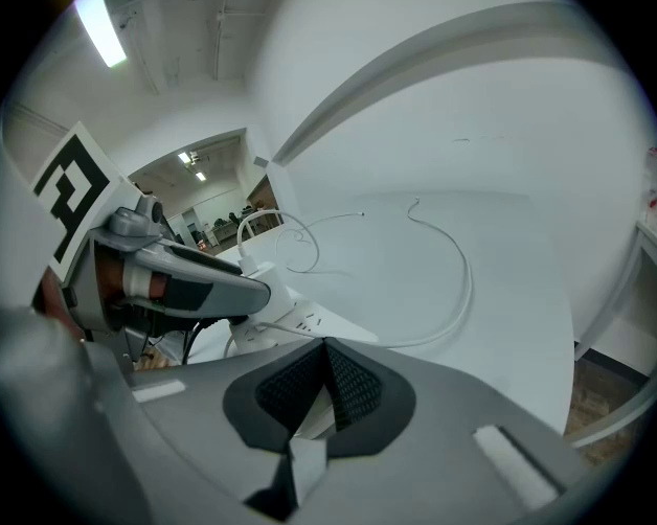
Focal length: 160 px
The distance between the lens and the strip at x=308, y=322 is 6.1 in.
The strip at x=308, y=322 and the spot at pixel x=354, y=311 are 2.2 in apart.
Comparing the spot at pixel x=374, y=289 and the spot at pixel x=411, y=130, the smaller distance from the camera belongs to the spot at pixel x=374, y=289.
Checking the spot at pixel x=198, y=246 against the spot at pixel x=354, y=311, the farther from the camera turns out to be the spot at pixel x=198, y=246.
